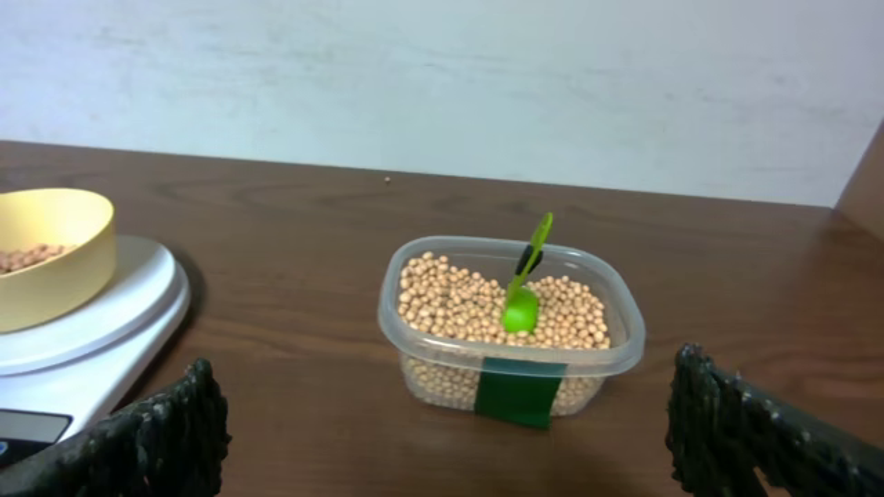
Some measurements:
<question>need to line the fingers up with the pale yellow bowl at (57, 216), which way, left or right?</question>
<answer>Left, judging by the image.</answer>
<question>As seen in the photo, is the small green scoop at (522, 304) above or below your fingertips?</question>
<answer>The small green scoop at (522, 304) appears above the fingertips in the photo.</answer>
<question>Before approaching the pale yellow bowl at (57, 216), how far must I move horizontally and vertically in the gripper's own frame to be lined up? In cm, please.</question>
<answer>Shift 28.3 cm to the left and 4.5 cm down.</answer>
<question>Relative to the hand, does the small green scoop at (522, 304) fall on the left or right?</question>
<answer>Right!</answer>
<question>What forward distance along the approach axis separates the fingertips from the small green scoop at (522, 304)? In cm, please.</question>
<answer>Close to 18.3 cm.</answer>
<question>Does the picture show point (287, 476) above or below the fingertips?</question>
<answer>Point (287, 476) appears below the fingertips in the picture.</answer>
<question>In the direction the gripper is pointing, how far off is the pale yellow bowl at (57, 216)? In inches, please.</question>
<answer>Around 9.2 in to go.</answer>
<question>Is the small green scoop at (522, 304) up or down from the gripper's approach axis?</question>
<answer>It's down in the gripper's frame.</answer>
